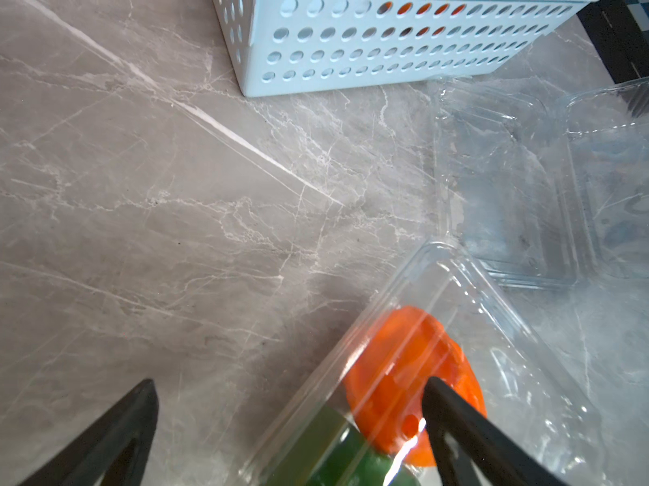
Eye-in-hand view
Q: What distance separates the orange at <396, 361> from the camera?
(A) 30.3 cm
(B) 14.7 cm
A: (B)
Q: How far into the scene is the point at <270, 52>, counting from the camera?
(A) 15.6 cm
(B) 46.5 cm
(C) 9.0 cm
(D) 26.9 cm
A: (A)
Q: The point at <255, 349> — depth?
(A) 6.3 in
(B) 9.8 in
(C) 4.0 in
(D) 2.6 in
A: (A)
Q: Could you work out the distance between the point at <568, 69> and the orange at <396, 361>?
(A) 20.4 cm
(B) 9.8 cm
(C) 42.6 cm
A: (C)
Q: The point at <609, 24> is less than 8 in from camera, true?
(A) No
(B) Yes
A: (A)
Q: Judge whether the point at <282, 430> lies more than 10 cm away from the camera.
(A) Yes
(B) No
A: (A)
